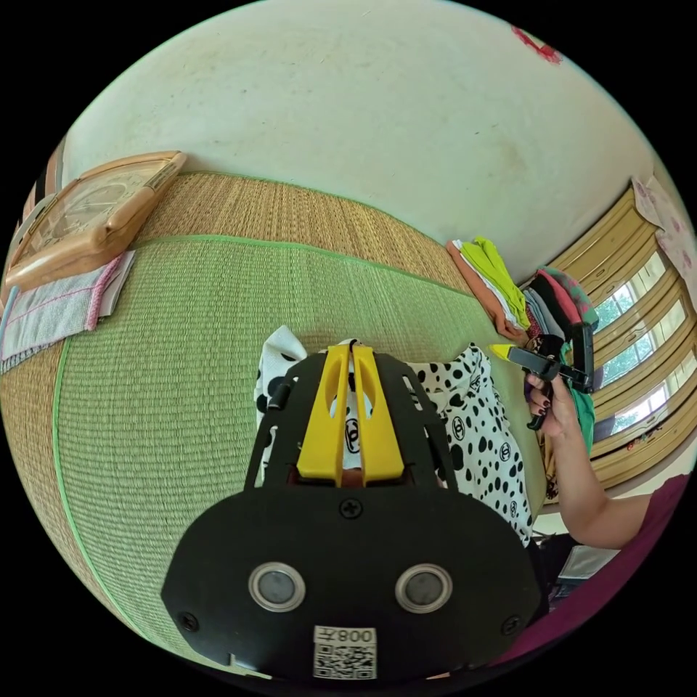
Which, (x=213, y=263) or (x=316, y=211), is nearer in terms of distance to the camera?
(x=213, y=263)

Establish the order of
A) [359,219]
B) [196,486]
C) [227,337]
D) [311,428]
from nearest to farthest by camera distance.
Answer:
1. [311,428]
2. [196,486]
3. [227,337]
4. [359,219]

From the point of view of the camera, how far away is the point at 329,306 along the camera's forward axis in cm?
25.7

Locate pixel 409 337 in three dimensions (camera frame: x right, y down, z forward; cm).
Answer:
(8.6, -2.8, 30.9)

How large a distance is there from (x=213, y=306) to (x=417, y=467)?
0.229 meters

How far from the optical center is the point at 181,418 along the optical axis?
0.429 ft

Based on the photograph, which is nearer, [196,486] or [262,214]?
[196,486]

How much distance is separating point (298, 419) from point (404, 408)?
0.146ft

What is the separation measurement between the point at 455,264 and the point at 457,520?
0.759m

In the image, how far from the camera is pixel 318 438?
2.80 inches

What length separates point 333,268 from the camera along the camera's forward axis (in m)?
0.294

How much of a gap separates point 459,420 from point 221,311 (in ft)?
1.152

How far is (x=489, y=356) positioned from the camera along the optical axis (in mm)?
442

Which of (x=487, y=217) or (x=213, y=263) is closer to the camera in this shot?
(x=213, y=263)

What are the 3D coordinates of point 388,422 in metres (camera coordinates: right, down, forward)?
(0.014, 0.027, 0.077)

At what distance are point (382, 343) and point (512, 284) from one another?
54.0 centimetres

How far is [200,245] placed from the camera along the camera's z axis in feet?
0.652

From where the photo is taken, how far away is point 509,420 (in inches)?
14.59

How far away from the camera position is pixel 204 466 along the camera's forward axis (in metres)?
0.125

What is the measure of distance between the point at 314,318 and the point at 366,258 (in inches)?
7.61

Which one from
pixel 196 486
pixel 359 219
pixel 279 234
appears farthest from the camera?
pixel 359 219

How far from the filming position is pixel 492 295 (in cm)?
52.1

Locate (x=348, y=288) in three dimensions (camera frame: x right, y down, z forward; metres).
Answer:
(-0.008, -0.097, 0.290)
